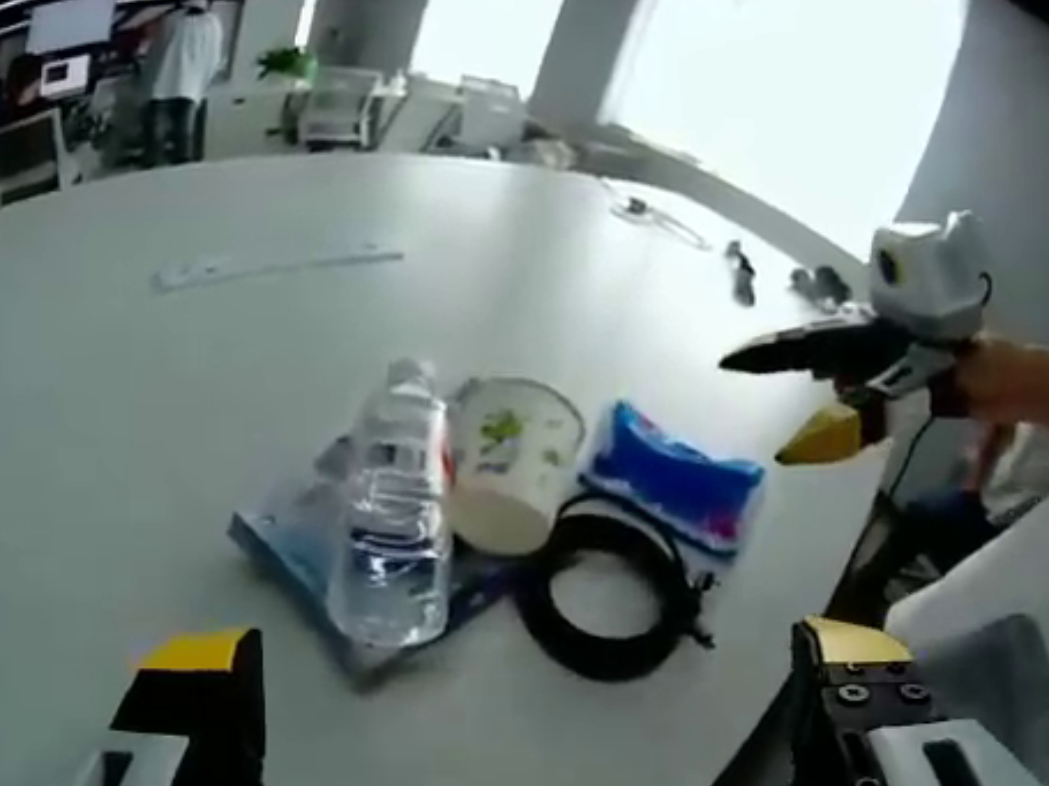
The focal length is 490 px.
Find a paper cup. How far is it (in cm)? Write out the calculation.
Position in the image: (515, 432)
Opposite edges: (512, 555), (520, 380)
Apparent span = √((520 − 512)² + (555 − 380)²) = 175 px
Real span ≈ 9.7 cm
Distance from the camera = focal length × real span ÷ apparent span = 490 × 9.7 ÷ 175 = 27.2 cm
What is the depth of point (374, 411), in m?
0.251
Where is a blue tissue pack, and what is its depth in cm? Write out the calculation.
Position in the image: (699, 492)
Opposite edges: (656, 517), (689, 445)
Apparent span = √((689 − 656)² + (517 − 445)²) = 79 px
Real span ≈ 5.8 cm
Distance from the camera = focal length × real span ÷ apparent span = 490 × 5.8 ÷ 79 = 36.0 cm
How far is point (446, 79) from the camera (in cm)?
325.8
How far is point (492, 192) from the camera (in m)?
0.910
